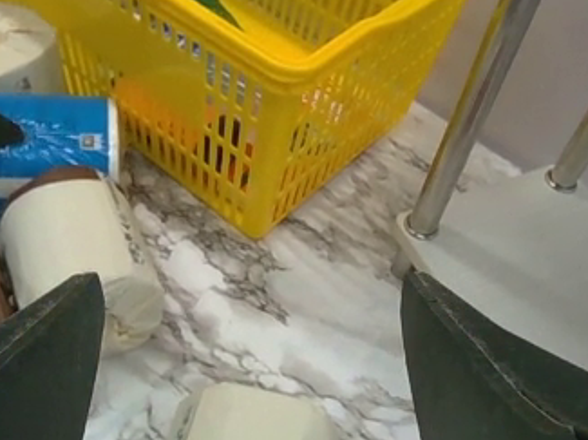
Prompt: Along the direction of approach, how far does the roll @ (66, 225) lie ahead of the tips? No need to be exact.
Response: In the pointing direction, the distance still to close between the jaws and the roll @ (66, 225) is 23 cm.

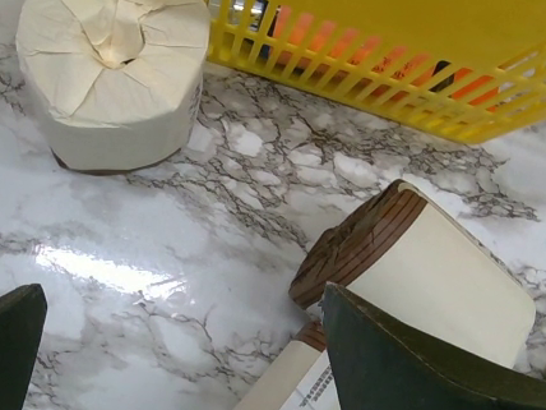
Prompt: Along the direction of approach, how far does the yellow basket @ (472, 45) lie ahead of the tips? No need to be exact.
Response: In the pointing direction, the distance still to close between the jaws and the yellow basket @ (472, 45) is 19 cm.

